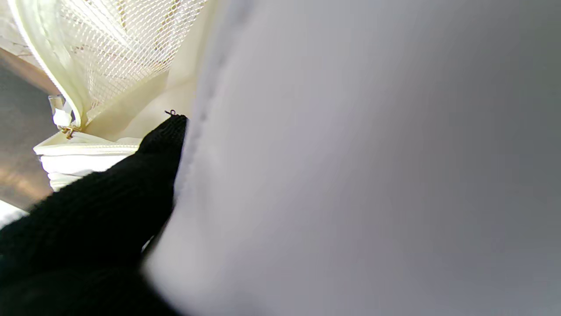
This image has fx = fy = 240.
Input: Compute the depth of the point at (15,73) in camera coordinates. Measure in cm. Use a full sentence.
Output: In this image, the depth of the point at (15,73) is roughly 41.7 centimeters.
Input: Give me the direct distance from the point at (34,164) to the point at (20,192). Measure in cm. Use a full sentence.
Output: The segment joining the point at (34,164) and the point at (20,192) has a length of 4.6 centimeters.
Input: What is the depth value of the point at (34,164) (cm)? Use a full sentence.
Output: From the viewpoint of this photo, the point at (34,164) is 37.4 centimeters away.
